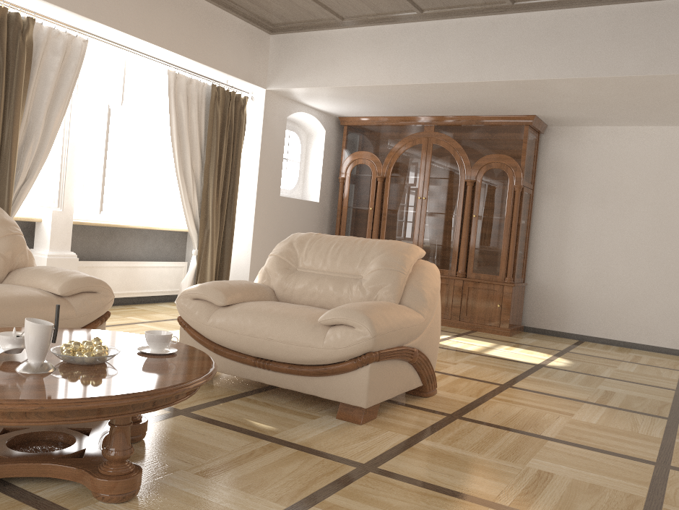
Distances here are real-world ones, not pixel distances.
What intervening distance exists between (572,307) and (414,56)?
3.22m

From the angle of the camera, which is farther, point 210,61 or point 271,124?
point 271,124

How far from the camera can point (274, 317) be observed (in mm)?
3379

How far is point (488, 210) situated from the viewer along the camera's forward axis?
22.5ft

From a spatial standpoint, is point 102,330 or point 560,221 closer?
point 102,330

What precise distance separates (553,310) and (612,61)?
3001 millimetres

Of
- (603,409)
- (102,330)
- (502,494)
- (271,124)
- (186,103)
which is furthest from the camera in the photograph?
(271,124)

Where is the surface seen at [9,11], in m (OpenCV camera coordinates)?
(-2.24, -1.65, 4.35)

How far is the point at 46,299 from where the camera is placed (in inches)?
130

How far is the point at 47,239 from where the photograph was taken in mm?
5218

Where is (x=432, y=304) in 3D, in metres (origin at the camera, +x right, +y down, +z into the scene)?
(0.54, 0.29, 3.72)

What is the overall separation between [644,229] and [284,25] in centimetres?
420

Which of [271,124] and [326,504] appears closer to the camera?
[326,504]

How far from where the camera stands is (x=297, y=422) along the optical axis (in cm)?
306

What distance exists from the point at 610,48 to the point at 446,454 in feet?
11.9

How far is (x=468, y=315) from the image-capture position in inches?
272

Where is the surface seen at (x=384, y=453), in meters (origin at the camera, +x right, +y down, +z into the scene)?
(0.19, 0.84, 2.74)

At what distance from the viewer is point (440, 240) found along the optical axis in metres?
7.11

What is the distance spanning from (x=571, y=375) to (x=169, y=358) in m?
3.46

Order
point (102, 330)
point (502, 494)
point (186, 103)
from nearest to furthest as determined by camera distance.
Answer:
1. point (502, 494)
2. point (102, 330)
3. point (186, 103)

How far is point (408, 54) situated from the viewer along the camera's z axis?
18.9 feet

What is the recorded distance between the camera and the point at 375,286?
12.0ft

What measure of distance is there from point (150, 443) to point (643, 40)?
14.6 feet
